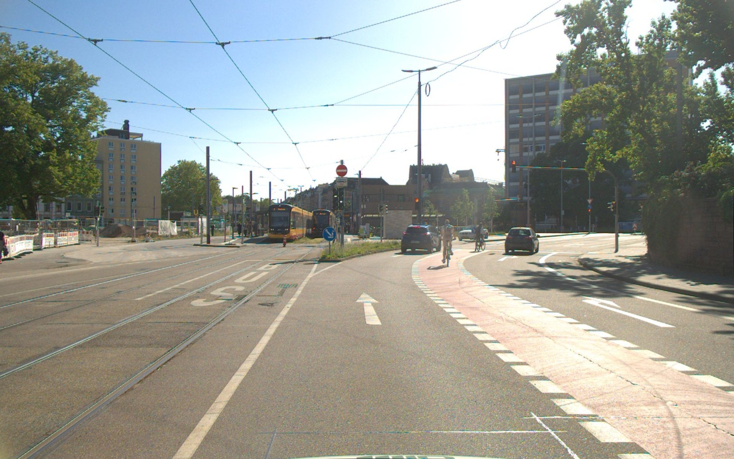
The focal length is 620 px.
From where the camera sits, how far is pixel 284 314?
424 inches

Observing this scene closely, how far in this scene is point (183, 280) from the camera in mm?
17247

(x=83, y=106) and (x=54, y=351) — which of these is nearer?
(x=54, y=351)

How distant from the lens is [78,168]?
70725 mm

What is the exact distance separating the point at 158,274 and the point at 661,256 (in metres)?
19.7

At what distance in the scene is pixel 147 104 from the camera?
23.0m

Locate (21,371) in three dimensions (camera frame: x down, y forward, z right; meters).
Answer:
(1.47, 6.54, -3.73)

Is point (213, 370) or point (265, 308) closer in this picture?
point (213, 370)

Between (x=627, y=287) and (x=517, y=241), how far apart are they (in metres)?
19.1

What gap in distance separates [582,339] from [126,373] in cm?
594

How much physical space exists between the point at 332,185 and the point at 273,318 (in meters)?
21.1

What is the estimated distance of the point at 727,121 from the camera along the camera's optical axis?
33.0 metres

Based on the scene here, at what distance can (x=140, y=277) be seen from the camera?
61.8 feet

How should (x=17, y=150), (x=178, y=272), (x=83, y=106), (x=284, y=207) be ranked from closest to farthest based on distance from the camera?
(x=178, y=272)
(x=284, y=207)
(x=17, y=150)
(x=83, y=106)

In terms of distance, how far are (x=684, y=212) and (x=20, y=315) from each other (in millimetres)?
21096

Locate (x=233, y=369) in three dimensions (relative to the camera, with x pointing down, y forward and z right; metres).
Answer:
(1.48, 6.66, -1.51)

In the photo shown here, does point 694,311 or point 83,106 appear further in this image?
point 83,106

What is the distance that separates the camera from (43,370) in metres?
6.54

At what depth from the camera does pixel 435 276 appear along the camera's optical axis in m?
20.1

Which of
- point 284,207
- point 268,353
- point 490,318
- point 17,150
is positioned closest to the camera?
point 268,353

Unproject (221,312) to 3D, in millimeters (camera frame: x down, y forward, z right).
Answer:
(1479, 11008, -2697)

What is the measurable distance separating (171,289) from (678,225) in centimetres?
1812

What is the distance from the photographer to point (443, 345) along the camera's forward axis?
8059 millimetres
